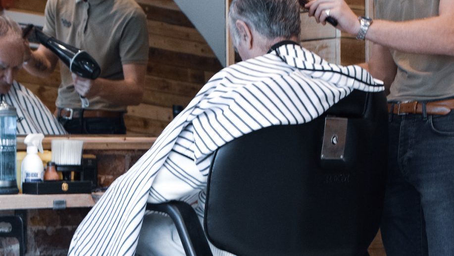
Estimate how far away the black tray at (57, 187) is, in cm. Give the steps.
Opposite edges: (21, 187), (92, 186)
Actual size ≈ 22.5 cm
Size in pixels = √((92 - 21)² + (187 - 186)²) = 71 px
Focal length ≈ 710 px
Distance = focal length · actual size / size in pixels = 710 · 22.5 / 71 = 225.0 cm
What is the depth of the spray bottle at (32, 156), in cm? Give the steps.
Opposite edges: (32, 133), (32, 182)
Actual size ≈ 15.7 cm
Size in pixels = 182 - 133 = 49 px
Distance = focal length · actual size / size in pixels = 710 · 15.7 / 49 = 227.5 cm
